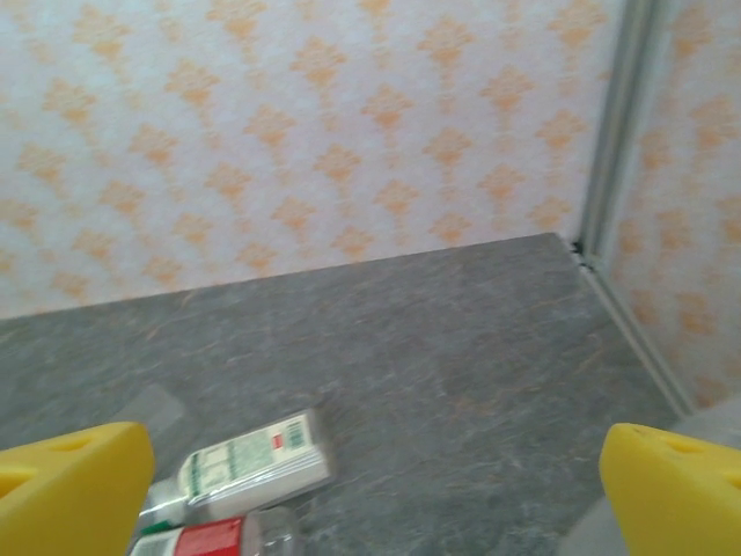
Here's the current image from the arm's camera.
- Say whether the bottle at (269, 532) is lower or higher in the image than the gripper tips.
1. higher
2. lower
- 2
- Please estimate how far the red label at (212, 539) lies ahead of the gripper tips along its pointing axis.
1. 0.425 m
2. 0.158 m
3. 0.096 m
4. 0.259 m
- 2
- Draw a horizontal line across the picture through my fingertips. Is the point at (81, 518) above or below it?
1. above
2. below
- 2
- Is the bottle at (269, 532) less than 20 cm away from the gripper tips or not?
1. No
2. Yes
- 1
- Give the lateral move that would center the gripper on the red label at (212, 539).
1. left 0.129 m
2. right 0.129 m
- 1
